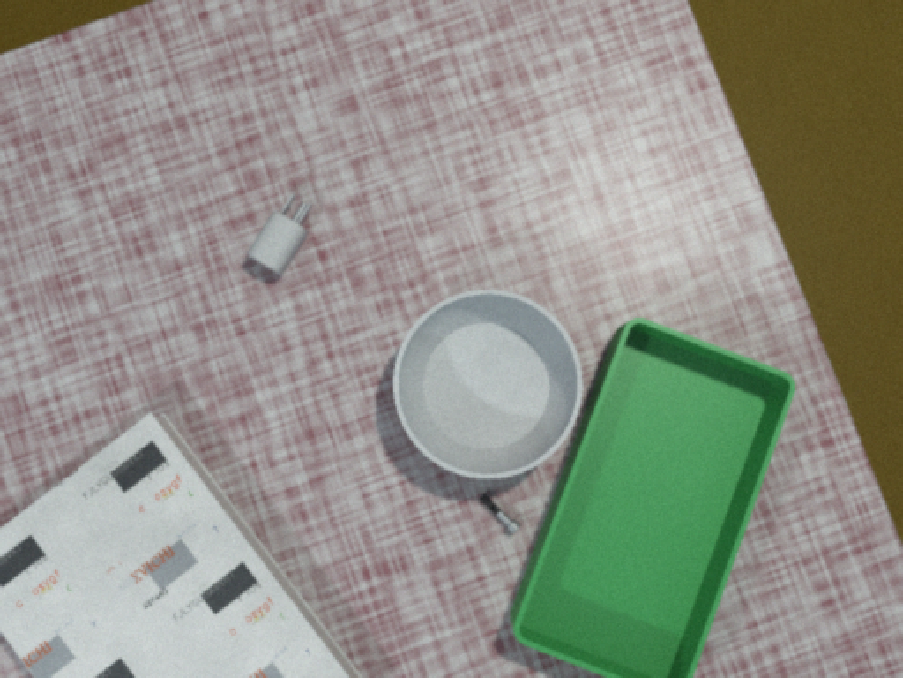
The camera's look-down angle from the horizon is 85 degrees.
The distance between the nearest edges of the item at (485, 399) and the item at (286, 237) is 3.8 in.
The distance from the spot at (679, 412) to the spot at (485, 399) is 5.0 in.
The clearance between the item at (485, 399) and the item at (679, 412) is 0.4 in.
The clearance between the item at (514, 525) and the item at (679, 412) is 0.5 in.
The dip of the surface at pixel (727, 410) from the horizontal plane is 0 degrees.
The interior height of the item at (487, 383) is 1.7 in.
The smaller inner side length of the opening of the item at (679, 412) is 4.1 in.
